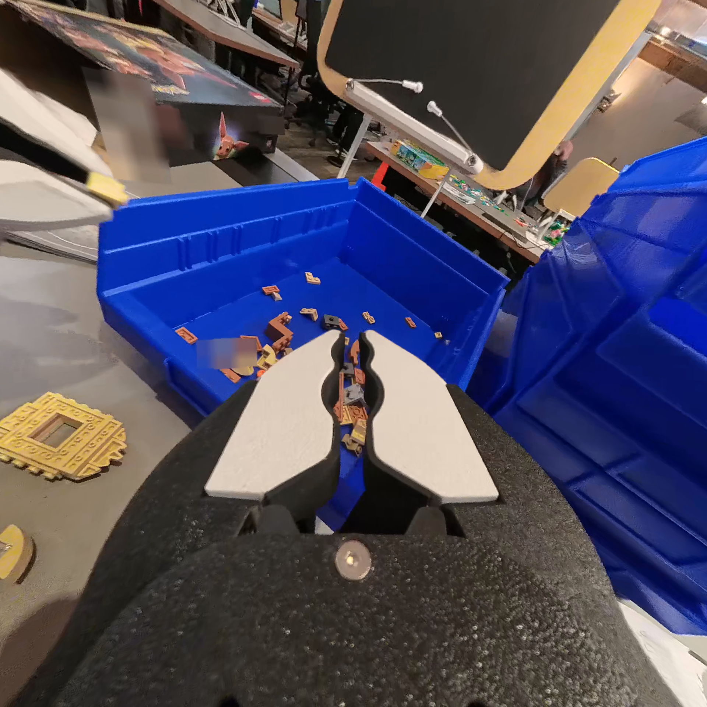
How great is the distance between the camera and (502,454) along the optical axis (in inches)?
2.90

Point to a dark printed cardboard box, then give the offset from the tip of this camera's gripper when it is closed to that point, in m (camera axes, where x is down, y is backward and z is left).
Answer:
[153,57], offset (-0.410, -0.275, 0.283)

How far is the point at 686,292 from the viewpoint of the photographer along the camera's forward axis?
0.12 metres

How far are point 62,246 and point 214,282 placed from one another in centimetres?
12.9

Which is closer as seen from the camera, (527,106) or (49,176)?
(49,176)

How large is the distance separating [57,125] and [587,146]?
6.54 meters

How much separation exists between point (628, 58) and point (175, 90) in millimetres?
6364

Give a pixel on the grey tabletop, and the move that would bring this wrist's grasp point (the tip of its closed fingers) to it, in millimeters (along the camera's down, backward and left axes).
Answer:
(57,306), offset (-26, -75, 218)

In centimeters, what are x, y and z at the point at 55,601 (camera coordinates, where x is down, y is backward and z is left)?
(11.1, -13.3, 13.3)

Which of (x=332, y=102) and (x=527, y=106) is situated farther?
(x=332, y=102)

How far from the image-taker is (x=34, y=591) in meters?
0.13

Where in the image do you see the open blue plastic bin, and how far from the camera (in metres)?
(229, 214), 0.224 metres

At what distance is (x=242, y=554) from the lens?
5.0 centimetres

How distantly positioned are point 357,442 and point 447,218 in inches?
66.28

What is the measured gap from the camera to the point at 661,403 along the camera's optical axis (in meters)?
0.15

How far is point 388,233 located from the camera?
1.192 ft

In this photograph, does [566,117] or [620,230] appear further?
[566,117]

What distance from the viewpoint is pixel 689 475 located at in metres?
0.16

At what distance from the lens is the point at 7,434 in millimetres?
153

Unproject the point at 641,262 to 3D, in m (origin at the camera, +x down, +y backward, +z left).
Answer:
(-0.047, -0.154, -0.149)
